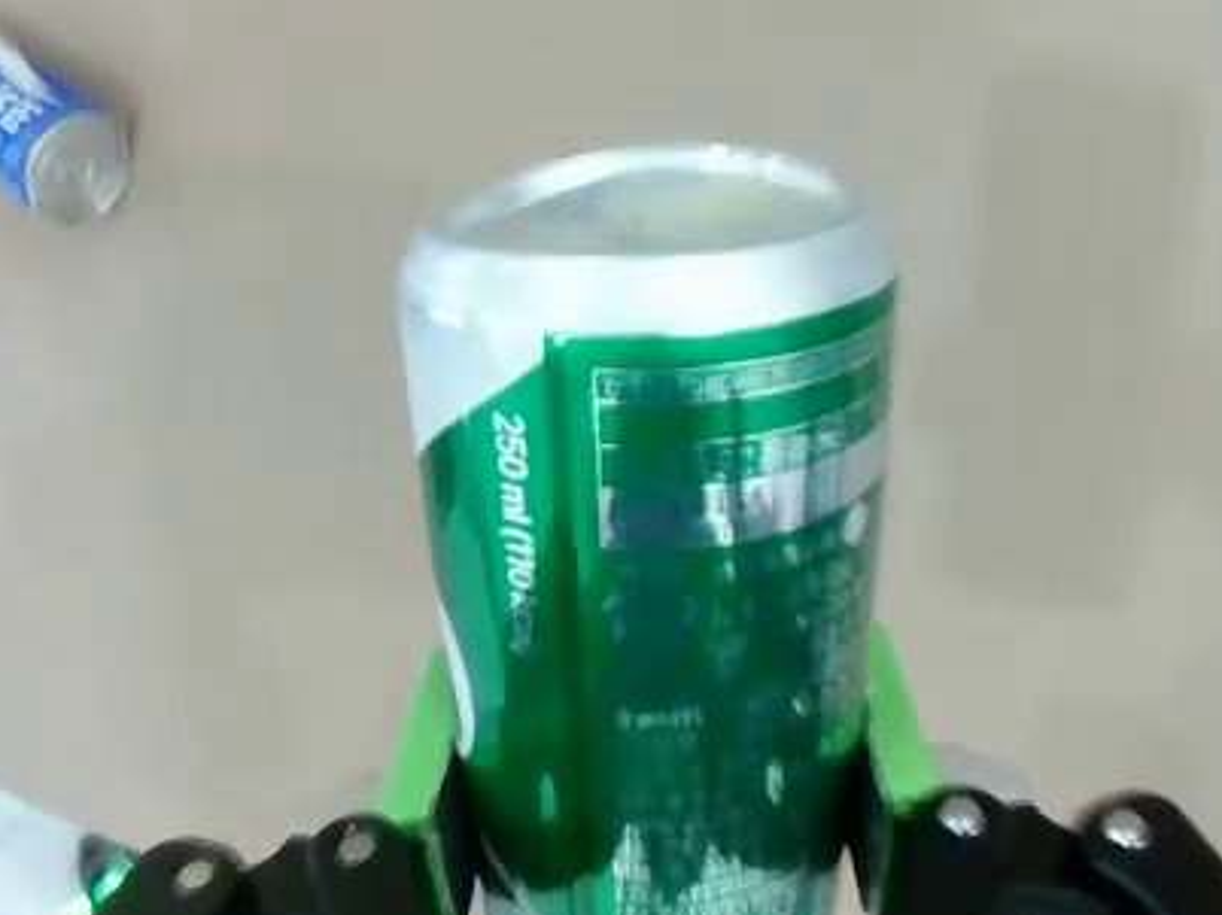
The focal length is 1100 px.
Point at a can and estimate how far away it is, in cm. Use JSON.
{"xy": [648, 329], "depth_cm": 10.7}
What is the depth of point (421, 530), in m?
0.390
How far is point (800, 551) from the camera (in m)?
0.116
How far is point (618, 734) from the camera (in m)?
0.119
